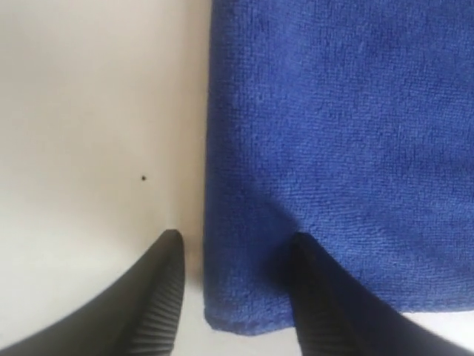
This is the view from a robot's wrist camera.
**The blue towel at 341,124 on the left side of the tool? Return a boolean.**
False

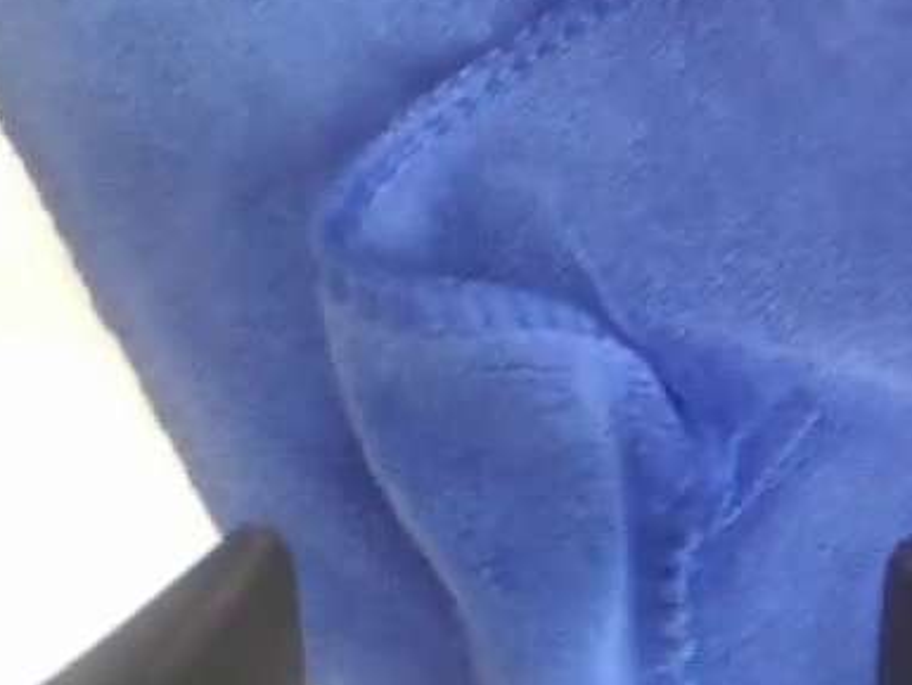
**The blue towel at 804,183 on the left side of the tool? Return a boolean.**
False

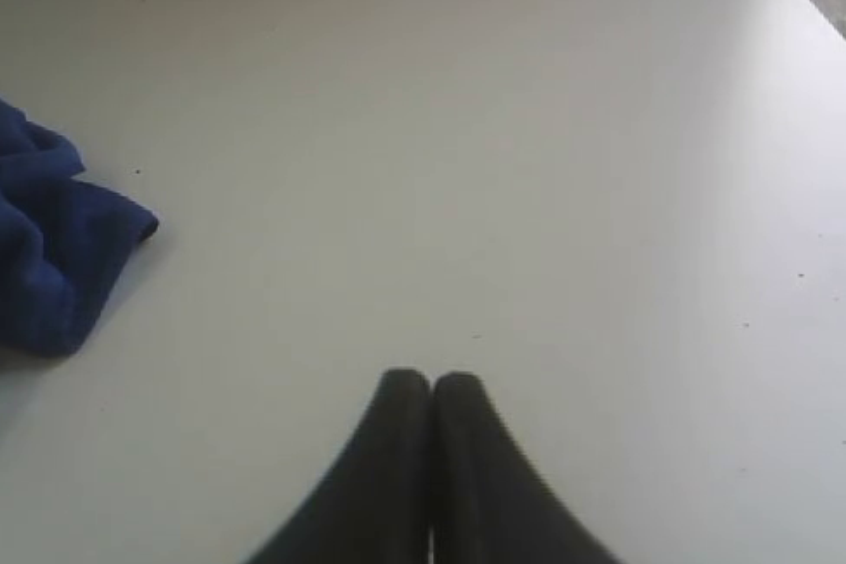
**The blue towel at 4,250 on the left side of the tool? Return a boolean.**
True

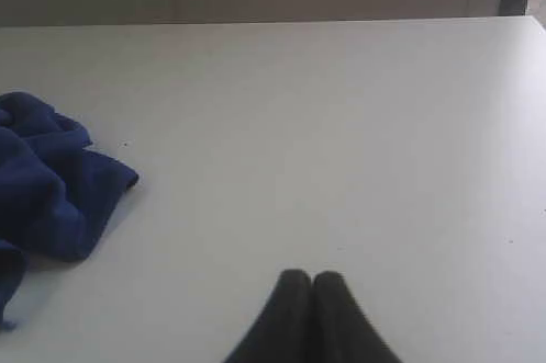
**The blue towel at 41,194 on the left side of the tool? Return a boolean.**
True

